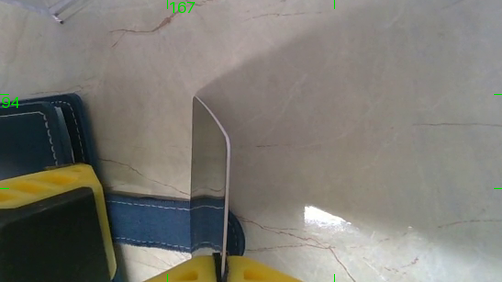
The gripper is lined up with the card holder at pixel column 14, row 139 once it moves 82 mm left and 10 mm up.
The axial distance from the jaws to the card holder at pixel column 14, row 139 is 60 mm.
